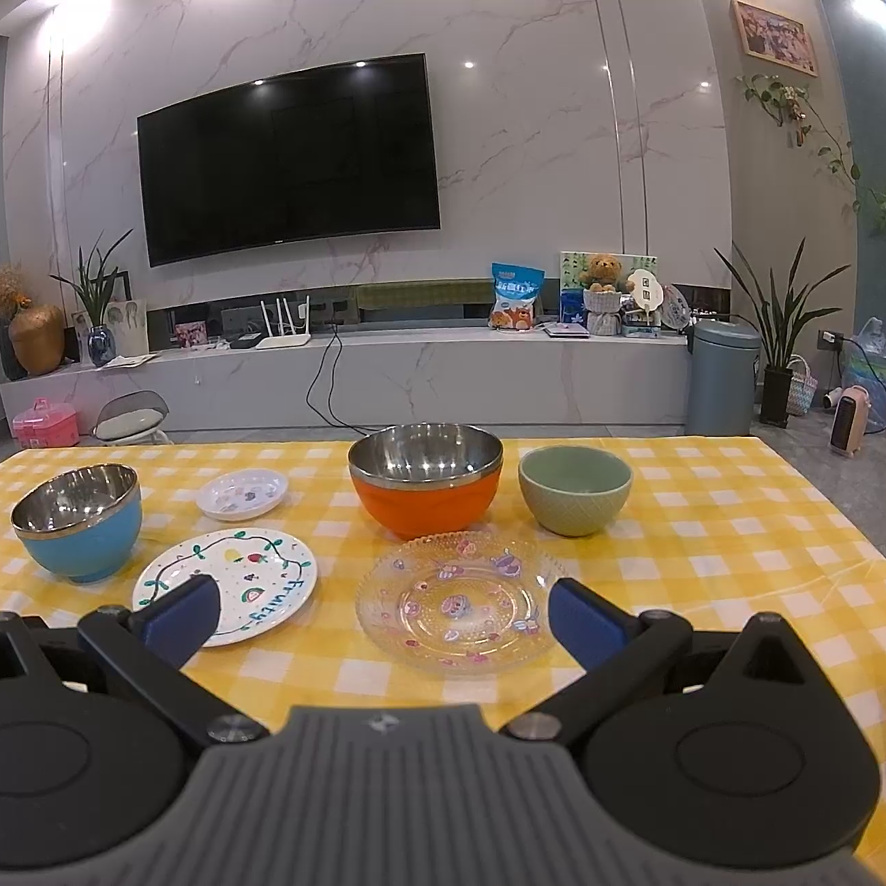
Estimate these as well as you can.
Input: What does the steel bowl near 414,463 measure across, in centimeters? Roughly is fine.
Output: The true width of the steel bowl near 414,463 is 11 cm.
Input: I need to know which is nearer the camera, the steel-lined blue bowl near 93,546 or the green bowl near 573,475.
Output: Between the steel-lined blue bowl near 93,546 and the green bowl near 573,475, the one more in the foreground is the steel-lined blue bowl.
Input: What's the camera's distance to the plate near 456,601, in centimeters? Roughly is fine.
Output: The distance from the camera to the plate near 456,601 is 33 cm.
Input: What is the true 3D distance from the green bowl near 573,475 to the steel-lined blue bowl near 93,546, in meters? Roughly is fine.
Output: The actual distance between the green bowl near 573,475 and the steel-lined blue bowl near 93,546 is close to 0.40 m.
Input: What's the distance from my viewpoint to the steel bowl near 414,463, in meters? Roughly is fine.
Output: In this image, the depth of the steel bowl near 414,463 is roughly 0.43 m.
